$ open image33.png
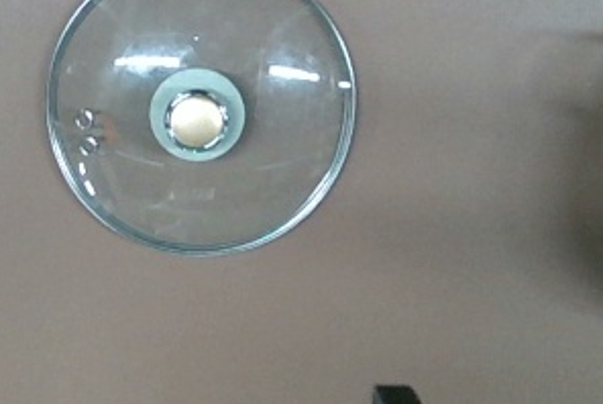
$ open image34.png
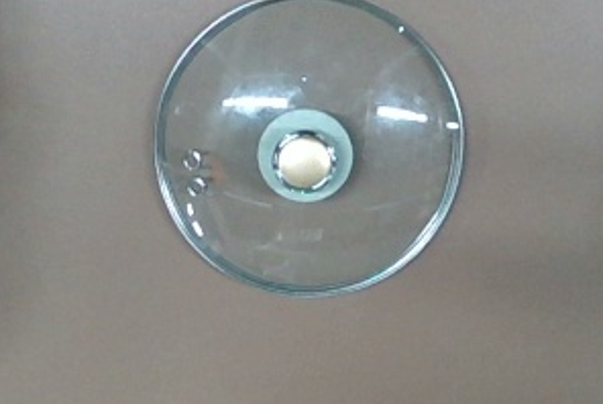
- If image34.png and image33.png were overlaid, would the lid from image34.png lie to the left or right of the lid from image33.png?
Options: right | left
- right
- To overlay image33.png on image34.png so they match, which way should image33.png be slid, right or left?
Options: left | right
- right
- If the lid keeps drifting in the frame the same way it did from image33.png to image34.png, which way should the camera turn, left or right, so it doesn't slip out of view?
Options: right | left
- right
